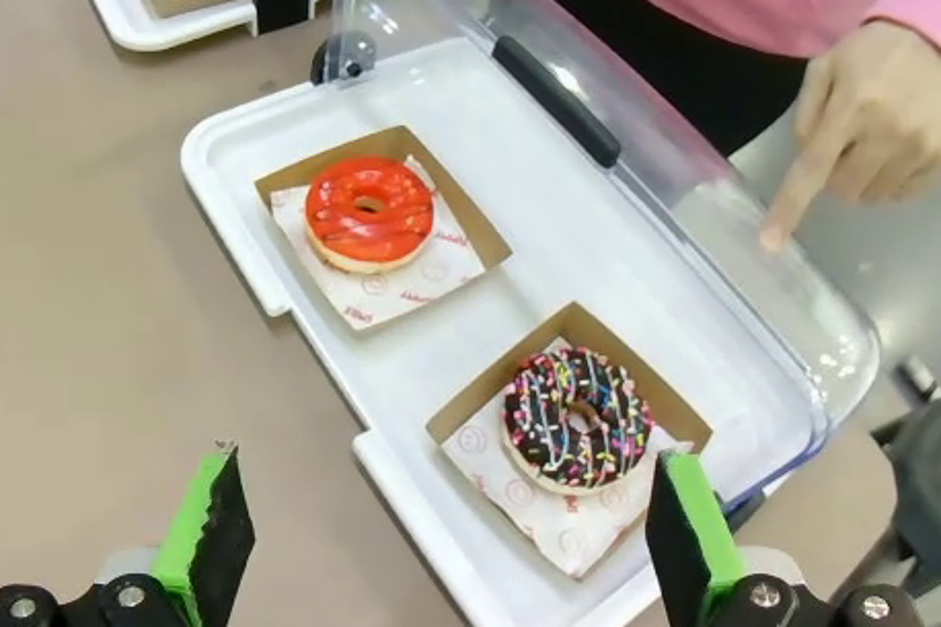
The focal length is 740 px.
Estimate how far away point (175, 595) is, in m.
0.104
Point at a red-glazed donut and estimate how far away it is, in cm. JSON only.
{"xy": [370, 212], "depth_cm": 52.8}
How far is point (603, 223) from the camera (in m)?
0.576
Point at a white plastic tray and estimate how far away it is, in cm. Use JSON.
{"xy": [617, 264], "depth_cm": 55.5}
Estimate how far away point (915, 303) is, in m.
1.826
